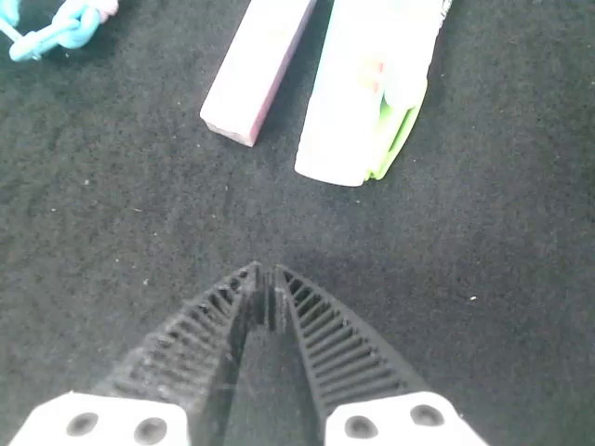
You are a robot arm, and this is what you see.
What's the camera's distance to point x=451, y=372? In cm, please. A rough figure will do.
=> ~14 cm.
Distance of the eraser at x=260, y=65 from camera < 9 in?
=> Yes.
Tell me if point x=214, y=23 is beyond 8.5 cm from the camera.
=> Yes.
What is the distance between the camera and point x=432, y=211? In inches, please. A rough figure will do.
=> ~6 in.
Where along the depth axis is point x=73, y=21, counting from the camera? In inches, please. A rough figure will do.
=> ~6 in.
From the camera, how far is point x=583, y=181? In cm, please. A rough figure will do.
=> ~14 cm.
